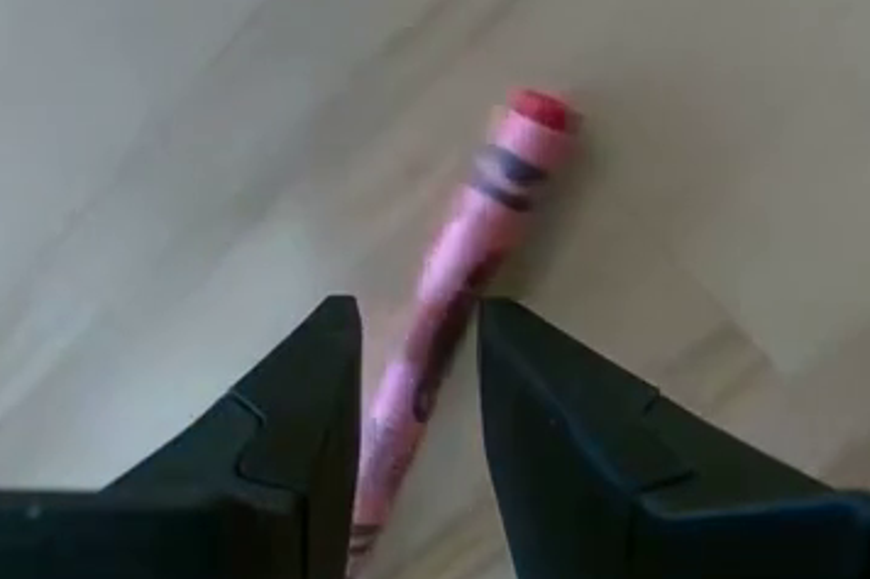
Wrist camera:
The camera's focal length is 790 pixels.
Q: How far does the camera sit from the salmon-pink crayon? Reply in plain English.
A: It's about 0.10 metres away.
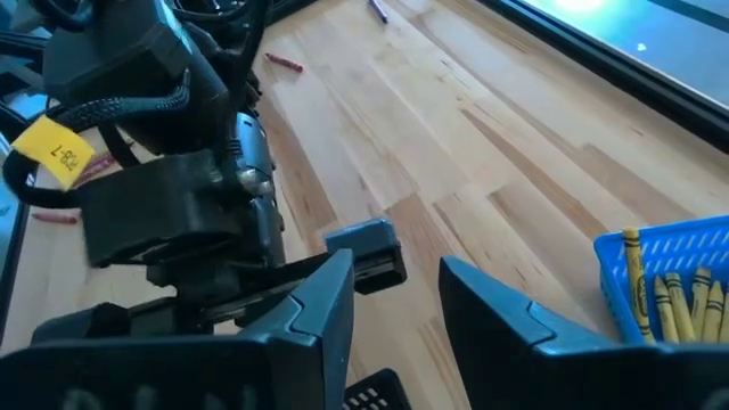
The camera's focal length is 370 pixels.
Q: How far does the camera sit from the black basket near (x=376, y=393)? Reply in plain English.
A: It's about 0.24 metres away.
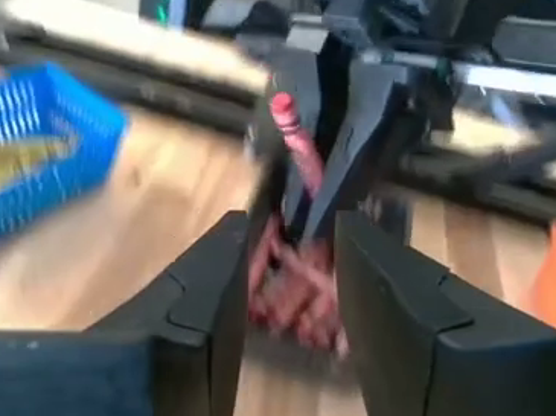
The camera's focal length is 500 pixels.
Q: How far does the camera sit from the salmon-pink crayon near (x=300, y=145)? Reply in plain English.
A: It's about 0.20 metres away.
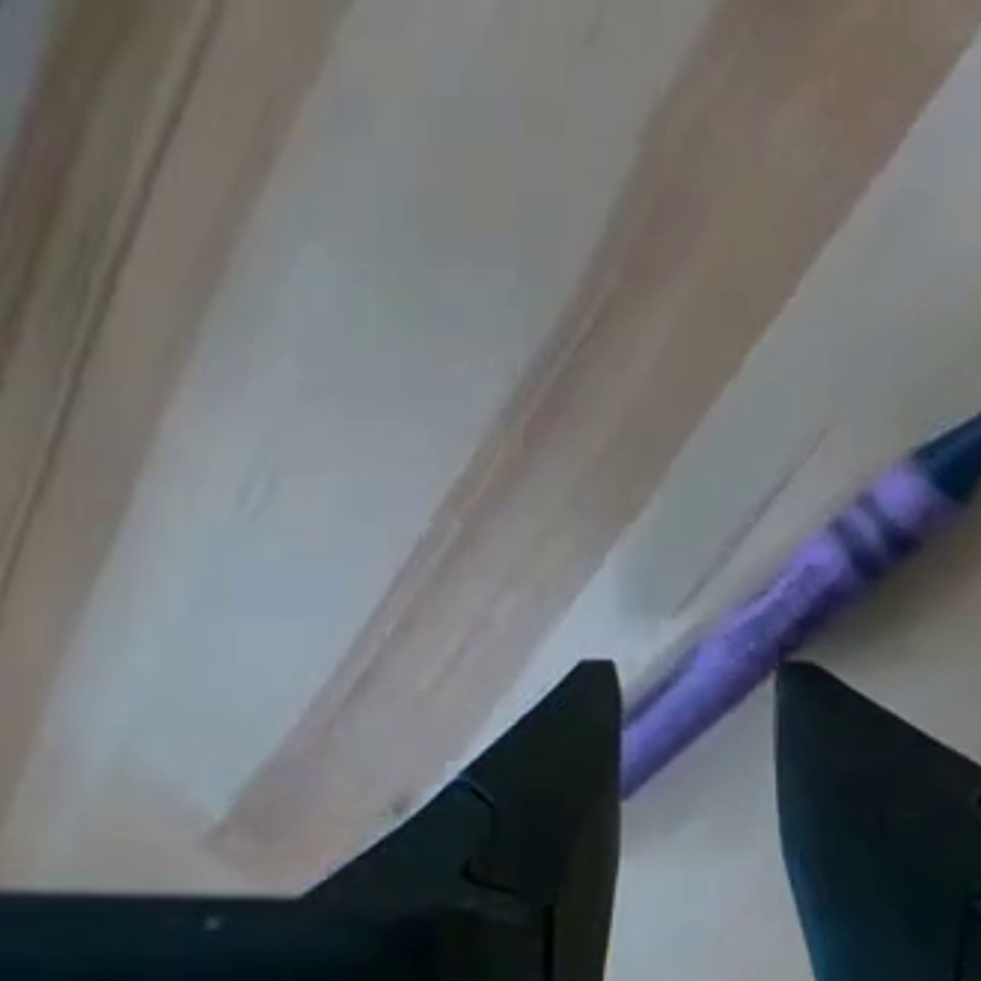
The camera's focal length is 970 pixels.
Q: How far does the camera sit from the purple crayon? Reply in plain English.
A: It's about 0.10 metres away.
